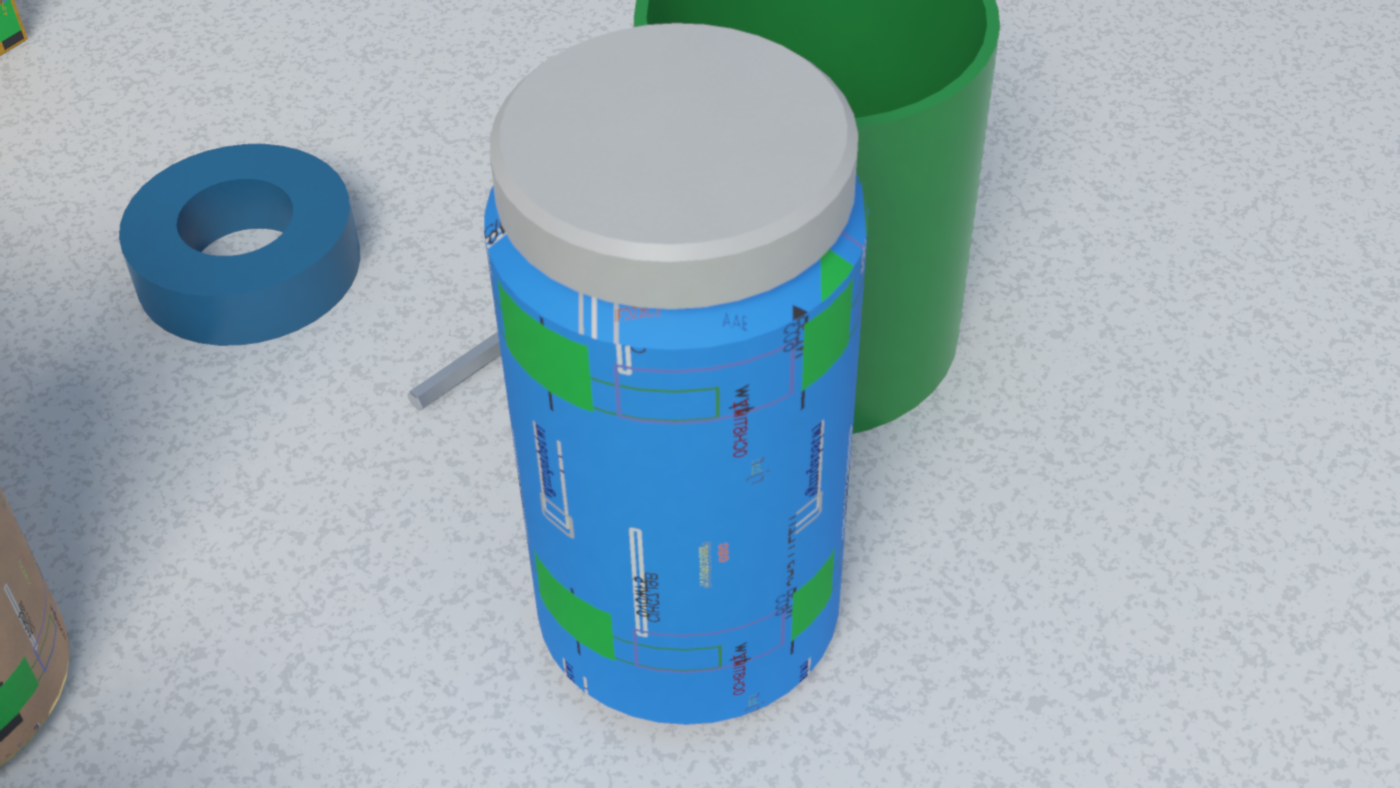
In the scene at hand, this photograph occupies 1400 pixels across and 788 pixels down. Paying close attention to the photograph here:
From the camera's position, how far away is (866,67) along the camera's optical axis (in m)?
0.465

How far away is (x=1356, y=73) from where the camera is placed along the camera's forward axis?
0.557 meters

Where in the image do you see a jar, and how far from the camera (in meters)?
(680,360), 0.306 meters

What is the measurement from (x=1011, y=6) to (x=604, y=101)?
0.301 meters

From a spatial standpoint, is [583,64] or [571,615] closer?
[583,64]

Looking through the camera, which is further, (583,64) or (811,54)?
(811,54)

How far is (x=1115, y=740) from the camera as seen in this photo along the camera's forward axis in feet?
1.294

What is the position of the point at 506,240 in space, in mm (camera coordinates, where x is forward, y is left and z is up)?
(318, 35, 28)

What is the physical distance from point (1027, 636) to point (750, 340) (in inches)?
5.66

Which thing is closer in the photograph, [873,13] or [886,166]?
[886,166]

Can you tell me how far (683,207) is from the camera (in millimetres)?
298

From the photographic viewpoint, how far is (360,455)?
45.5 cm

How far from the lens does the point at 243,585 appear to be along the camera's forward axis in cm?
42.7

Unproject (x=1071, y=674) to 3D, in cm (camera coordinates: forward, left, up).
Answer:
(40.7, -8.6, -6.5)

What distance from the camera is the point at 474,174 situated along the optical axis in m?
0.529

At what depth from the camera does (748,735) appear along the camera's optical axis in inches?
15.62

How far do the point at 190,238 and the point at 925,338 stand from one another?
21.1 centimetres

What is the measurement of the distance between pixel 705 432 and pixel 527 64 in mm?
276
